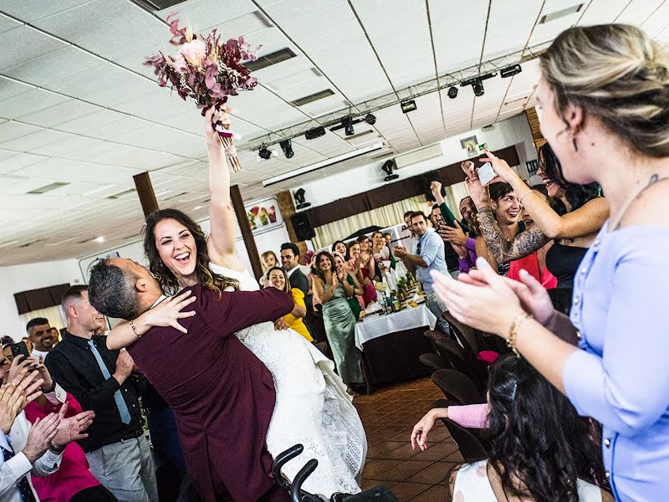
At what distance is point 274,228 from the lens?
17.3m

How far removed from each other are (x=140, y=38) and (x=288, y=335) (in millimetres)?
3300

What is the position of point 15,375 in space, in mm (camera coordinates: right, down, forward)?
(-1157, 450, 2204)

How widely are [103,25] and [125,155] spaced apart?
377 cm

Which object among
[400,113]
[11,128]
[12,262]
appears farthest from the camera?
[12,262]

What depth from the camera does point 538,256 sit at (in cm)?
333

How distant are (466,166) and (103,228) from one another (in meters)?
12.0

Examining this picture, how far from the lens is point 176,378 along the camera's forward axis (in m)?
1.84

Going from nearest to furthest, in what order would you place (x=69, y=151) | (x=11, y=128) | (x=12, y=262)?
(x=11, y=128), (x=69, y=151), (x=12, y=262)

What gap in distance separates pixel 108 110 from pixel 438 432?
426 centimetres

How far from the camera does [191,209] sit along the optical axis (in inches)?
580

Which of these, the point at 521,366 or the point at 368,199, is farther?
the point at 368,199

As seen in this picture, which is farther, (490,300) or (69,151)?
(69,151)

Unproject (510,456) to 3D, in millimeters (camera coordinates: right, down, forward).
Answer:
(452, 528, 1575)

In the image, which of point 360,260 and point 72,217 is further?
point 72,217

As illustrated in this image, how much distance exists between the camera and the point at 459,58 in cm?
813

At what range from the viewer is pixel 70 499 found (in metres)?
2.45

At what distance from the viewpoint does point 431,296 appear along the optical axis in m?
6.34

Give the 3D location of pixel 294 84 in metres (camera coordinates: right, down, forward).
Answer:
(-0.46, -1.92, 7.01)

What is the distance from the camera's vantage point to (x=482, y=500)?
1615 mm

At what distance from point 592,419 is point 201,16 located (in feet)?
13.2

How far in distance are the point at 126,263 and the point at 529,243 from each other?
187 centimetres

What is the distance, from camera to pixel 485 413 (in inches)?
81.7
